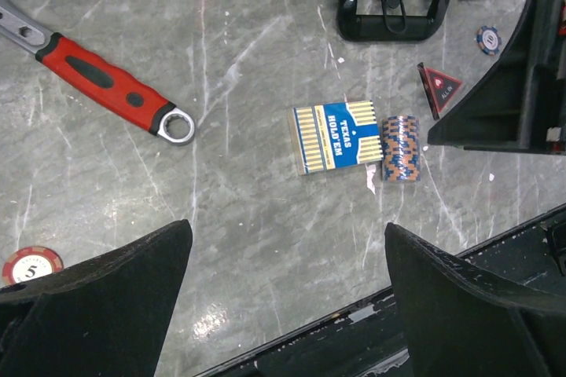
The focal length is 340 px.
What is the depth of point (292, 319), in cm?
33.7
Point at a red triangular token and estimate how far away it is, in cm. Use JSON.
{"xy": [441, 84], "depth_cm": 40.5}
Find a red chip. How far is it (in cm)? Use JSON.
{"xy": [33, 262], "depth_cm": 26.9}
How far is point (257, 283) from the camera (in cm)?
32.8
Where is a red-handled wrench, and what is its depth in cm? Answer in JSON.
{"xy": [103, 82], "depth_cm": 28.2}
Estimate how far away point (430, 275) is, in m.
0.10
